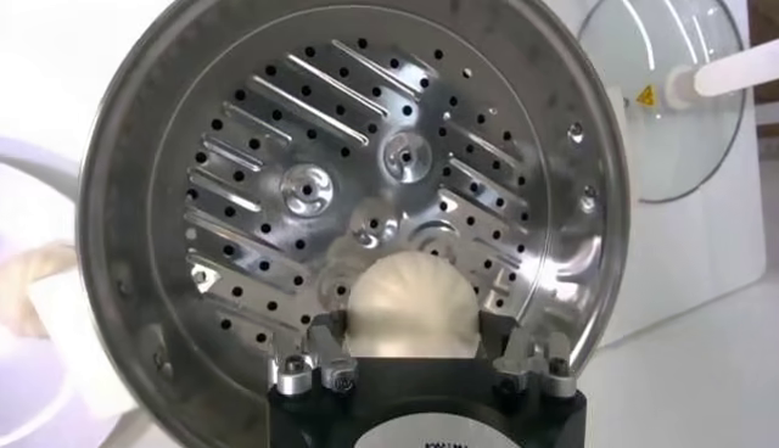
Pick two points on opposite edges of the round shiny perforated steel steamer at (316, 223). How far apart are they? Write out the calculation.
Real size ≈ 29.8 cm
Edge pixels: (79, 223), (627, 223)
Size in the image = 627 - 79 = 548 px
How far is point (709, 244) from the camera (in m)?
0.596
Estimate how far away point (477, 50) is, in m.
0.281
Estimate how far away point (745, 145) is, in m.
0.595
